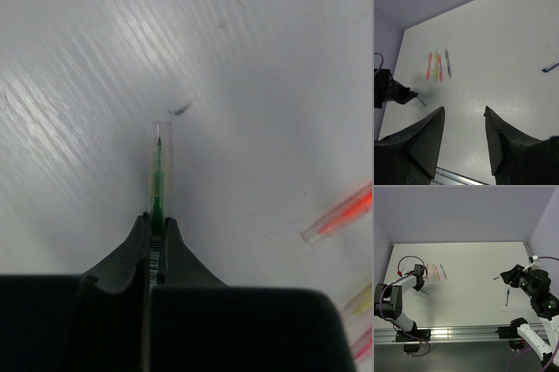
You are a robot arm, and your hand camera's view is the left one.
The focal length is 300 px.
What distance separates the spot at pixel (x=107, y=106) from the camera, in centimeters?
13 centimeters
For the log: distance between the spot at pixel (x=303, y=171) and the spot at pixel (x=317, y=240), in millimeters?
41 millimeters
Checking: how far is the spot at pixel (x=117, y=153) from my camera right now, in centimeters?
14 centimeters
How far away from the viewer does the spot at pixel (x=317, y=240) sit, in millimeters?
168 millimeters
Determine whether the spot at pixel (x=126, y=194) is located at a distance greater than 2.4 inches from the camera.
yep
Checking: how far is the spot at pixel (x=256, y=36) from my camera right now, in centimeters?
14 centimeters
